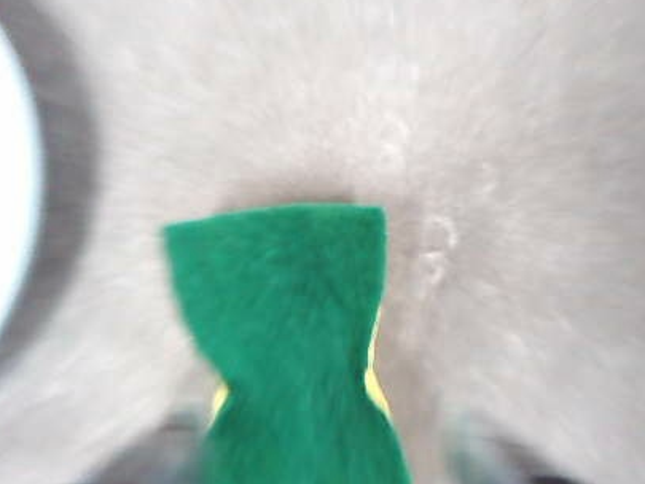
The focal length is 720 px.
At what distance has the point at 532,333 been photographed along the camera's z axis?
0.767ft

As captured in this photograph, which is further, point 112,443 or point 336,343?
point 112,443

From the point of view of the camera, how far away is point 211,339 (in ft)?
0.689

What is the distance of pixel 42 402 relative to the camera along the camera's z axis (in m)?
0.245

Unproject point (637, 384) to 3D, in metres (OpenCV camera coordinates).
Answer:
(0.101, 0.046, 0.228)

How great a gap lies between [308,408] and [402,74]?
12.1cm

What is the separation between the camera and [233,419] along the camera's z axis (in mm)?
205

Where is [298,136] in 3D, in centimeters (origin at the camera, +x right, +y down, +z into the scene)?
(-0.8, -3.7, 25.2)

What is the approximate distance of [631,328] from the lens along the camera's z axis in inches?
9.08

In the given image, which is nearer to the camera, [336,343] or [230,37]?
[336,343]

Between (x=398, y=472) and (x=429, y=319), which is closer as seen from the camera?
(x=398, y=472)

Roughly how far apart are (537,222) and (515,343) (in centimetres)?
4.1

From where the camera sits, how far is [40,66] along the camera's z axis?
0.872 feet

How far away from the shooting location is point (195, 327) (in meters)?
0.211

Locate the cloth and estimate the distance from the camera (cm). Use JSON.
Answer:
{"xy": [293, 371], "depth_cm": 20.5}

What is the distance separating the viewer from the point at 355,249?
21.1 cm

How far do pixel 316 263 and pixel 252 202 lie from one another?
5.1 cm

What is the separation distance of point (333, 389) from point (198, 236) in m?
0.060
